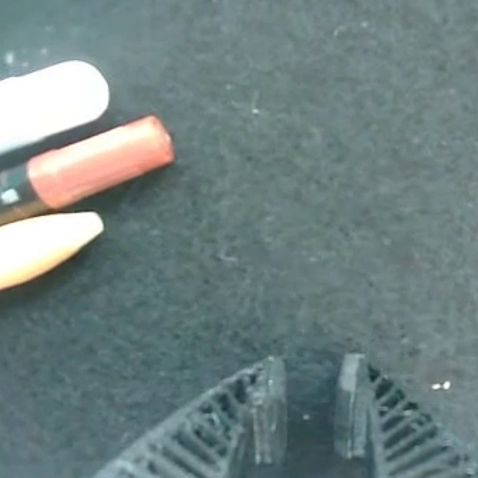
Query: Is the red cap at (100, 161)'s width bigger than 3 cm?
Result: no
